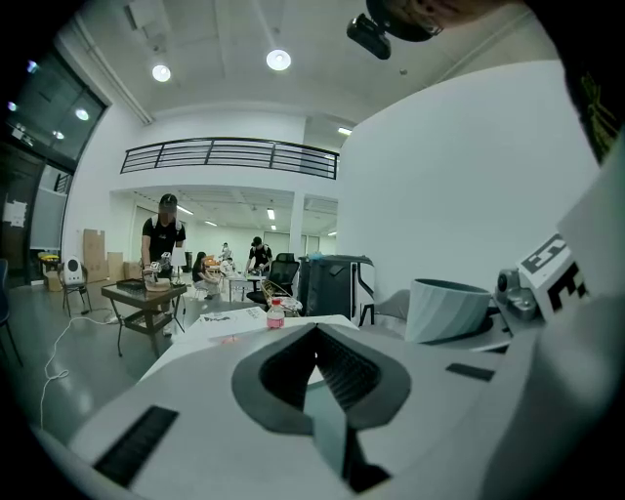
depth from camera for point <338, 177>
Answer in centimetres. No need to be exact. 321
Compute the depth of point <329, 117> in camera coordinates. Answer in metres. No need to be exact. 3.23
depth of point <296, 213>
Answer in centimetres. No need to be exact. 292
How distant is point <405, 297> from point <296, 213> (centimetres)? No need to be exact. 241
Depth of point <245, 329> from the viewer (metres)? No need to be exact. 0.44
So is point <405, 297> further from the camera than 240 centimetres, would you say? No
